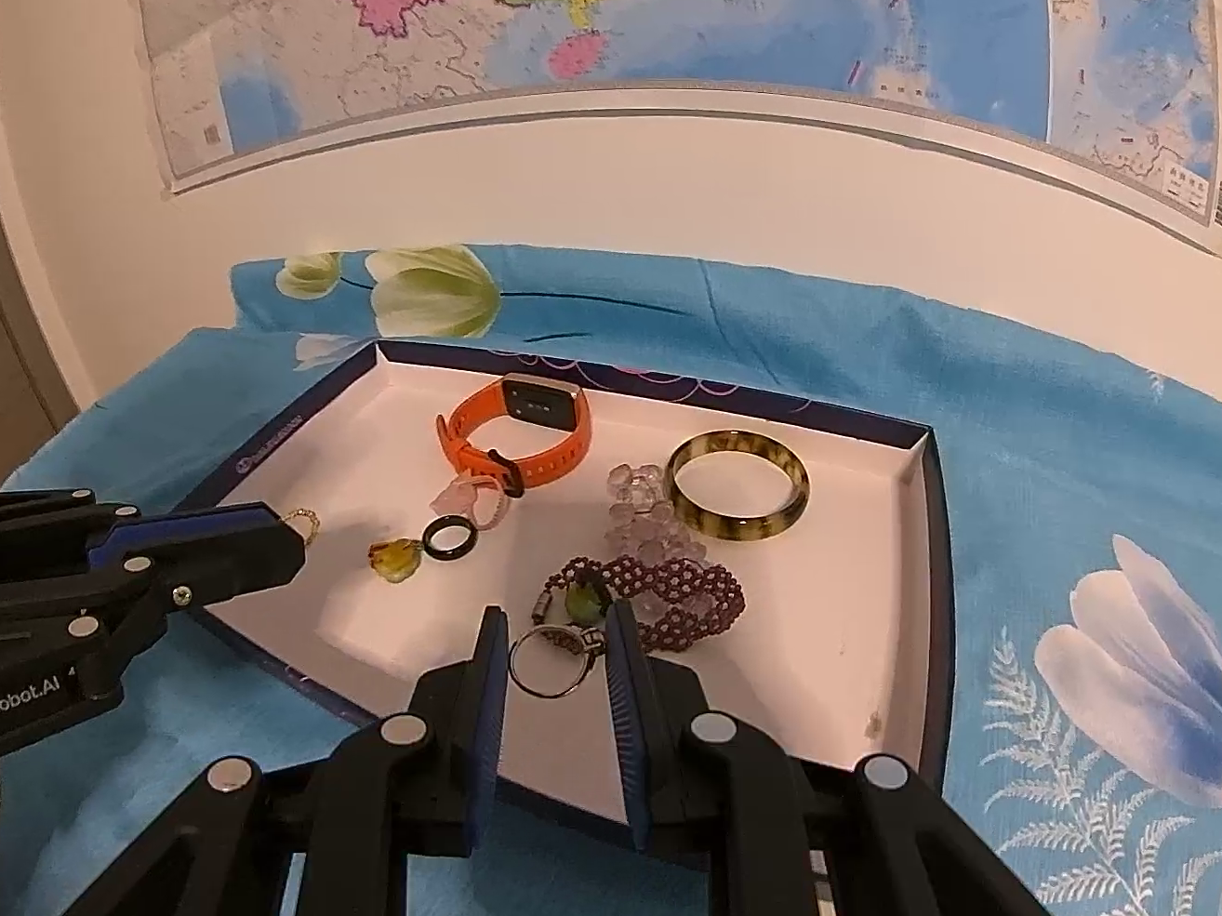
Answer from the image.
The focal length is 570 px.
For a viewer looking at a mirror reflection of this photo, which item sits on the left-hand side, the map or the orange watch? the orange watch
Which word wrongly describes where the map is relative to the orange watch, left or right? right
